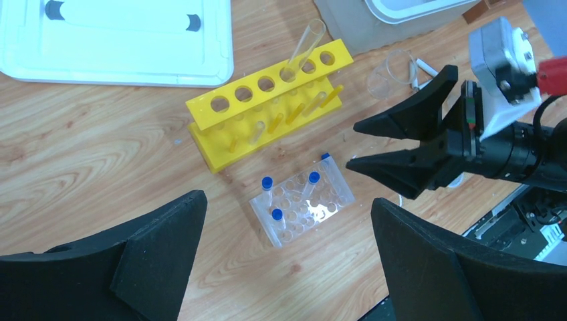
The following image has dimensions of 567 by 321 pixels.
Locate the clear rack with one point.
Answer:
(304, 204)

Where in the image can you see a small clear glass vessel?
[394,70]

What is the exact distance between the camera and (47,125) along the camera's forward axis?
1.206 feet

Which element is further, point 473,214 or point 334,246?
point 473,214

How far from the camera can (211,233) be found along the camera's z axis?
39.6 cm

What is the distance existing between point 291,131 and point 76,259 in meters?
0.39

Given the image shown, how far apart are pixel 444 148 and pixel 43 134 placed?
460 mm

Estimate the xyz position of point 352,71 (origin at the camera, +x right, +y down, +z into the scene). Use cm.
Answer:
(11.2, -16.0, 50.4)

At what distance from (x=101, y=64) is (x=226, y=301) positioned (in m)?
0.37

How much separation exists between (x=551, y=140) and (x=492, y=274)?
254 millimetres

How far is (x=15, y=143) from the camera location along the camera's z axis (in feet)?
1.17

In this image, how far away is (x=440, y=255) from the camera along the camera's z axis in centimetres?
8.1

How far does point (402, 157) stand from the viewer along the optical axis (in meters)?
0.27

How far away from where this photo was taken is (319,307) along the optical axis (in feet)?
1.36

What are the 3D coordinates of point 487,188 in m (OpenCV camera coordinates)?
(0.370, 0.046, 0.532)

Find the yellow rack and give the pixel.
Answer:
(267, 106)

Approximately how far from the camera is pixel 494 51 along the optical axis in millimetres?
193

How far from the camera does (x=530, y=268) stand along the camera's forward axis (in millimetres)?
60

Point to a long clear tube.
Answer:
[304,47]

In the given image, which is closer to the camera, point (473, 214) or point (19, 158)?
point (19, 158)

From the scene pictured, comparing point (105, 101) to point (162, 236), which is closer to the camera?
point (162, 236)
